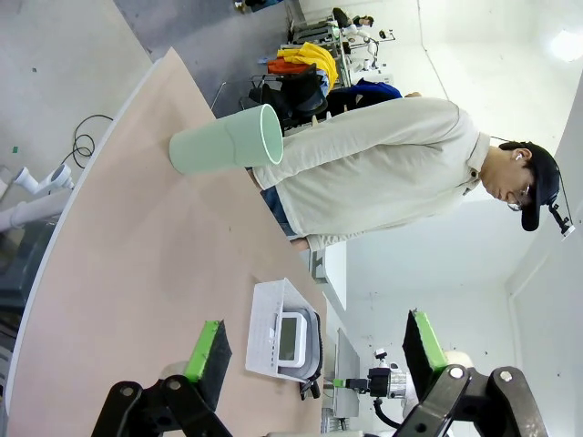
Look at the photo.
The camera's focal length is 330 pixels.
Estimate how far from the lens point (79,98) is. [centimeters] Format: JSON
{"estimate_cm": 110}
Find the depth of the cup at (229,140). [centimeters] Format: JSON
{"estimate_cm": 44}
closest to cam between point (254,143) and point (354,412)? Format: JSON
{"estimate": "point (254,143)"}
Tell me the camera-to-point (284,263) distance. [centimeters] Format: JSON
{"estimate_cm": 92}
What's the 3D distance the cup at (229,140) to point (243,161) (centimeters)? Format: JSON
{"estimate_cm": 4}
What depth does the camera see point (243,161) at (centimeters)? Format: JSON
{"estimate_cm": 46}
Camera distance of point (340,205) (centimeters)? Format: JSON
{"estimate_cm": 91}
